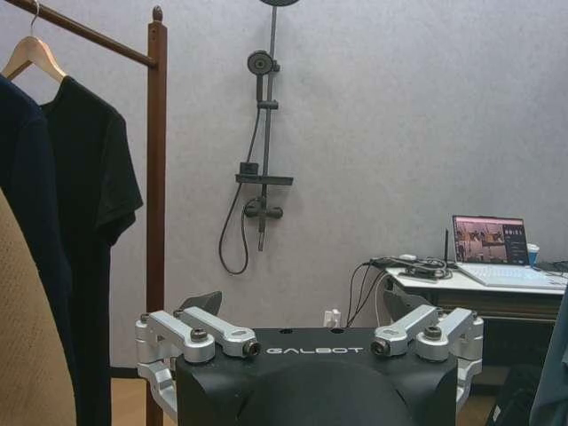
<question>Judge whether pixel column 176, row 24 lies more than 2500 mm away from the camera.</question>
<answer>No</answer>
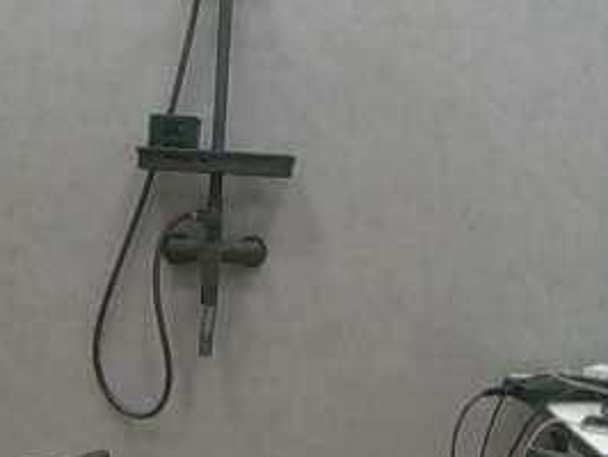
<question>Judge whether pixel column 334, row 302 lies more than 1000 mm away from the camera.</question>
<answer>Yes</answer>
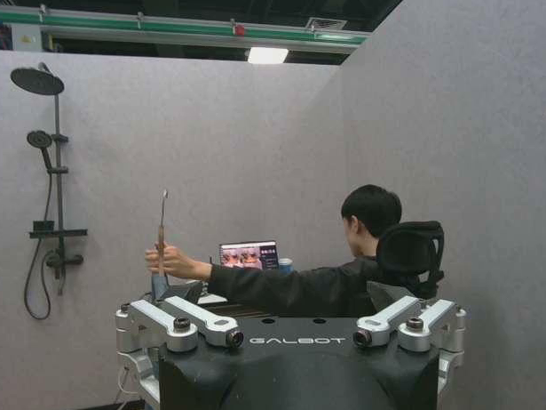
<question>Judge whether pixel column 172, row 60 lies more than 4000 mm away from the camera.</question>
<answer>No</answer>
